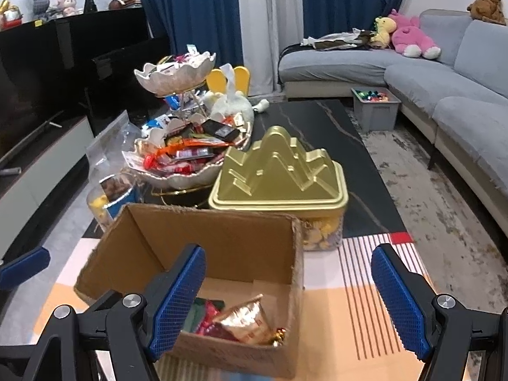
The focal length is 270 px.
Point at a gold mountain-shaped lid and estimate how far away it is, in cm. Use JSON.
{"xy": [276, 176], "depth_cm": 37.1}
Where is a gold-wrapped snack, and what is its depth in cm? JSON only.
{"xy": [245, 321], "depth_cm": 26.8}
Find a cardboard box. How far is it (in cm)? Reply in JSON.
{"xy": [252, 250], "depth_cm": 32.3}
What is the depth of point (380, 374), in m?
0.246
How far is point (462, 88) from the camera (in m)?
1.150
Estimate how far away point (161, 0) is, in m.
2.005
